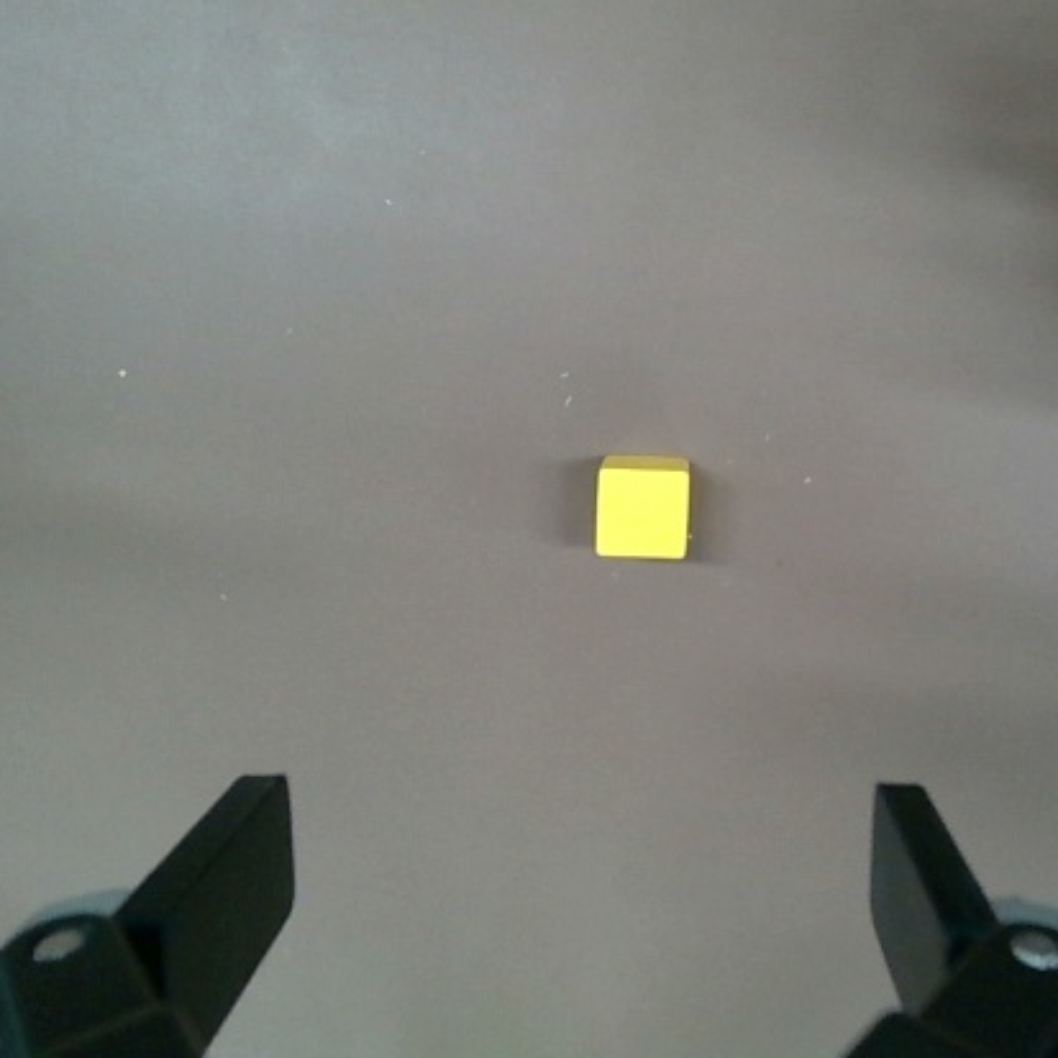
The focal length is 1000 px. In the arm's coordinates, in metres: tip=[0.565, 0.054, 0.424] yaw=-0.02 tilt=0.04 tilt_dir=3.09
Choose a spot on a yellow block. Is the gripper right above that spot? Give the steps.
Yellow block: pixel (641, 521)
Where the gripper would land: (656, 478)
Gap right in the image ≈ -0.009 m
Gap up in the image ≈ -0.023 m
Image right, in the arm's axes = (cos(yaw), sin(yaw)) = (cos(-0.02), sin(-0.02)) = (1.000, -0.020)
Image up, in the arm's axes = (-sin(yaw), cos(yaw)) = (0.020, 1.000)
Move = gap right × image right + gap up × image up = -0.009 × (1.000, -0.020) + (-0.023) × (0.020, 1.000) = (-0.009, -0.023) m
Goal = tip + move = (0.565, 0.054) + (-0.009, -0.023) = (0.556, 0.031) m
Length of the move = √((-0.009)² + (-0.023)²) = 0.025 m
Lined up (within 0.02 m)? 0.025 ≥ 0.02, so no
